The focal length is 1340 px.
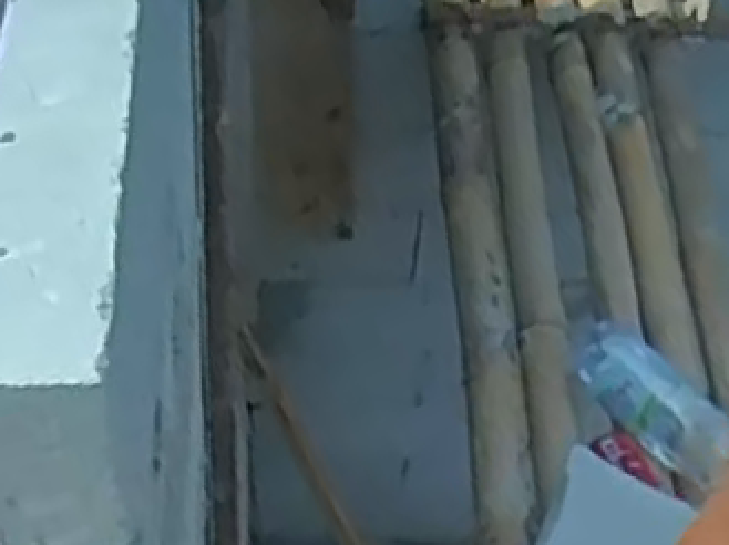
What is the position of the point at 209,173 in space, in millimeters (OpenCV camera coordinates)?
(-144, -91, 1239)

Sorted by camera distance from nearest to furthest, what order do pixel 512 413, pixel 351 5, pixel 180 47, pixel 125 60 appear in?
pixel 125 60 < pixel 180 47 < pixel 512 413 < pixel 351 5

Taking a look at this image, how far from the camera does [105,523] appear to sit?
68.7 centimetres

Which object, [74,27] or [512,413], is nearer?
[74,27]

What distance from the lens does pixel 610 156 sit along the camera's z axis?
1859mm

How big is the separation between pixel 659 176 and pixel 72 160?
1.32 m

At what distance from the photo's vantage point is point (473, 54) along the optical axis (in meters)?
1.87

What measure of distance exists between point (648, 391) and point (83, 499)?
0.96m

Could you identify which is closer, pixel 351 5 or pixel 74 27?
pixel 74 27

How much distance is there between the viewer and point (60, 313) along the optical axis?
61.1 cm

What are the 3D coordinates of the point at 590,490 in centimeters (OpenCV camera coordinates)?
(22.4, 21.6, 132.2)

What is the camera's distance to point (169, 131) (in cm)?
114.1

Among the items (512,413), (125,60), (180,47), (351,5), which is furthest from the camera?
(351,5)

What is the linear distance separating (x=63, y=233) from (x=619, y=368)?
3.269ft

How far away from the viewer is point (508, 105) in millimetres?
1894

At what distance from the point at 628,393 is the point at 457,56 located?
0.61m

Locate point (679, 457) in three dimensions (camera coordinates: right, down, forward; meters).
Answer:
(0.357, 0.210, 1.519)

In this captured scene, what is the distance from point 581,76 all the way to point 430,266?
73.0 cm

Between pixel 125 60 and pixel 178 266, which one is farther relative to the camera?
pixel 178 266

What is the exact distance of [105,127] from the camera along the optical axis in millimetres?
692

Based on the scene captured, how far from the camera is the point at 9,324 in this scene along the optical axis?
1.980ft

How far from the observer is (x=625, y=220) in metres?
1.84

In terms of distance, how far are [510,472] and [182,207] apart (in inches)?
20.69
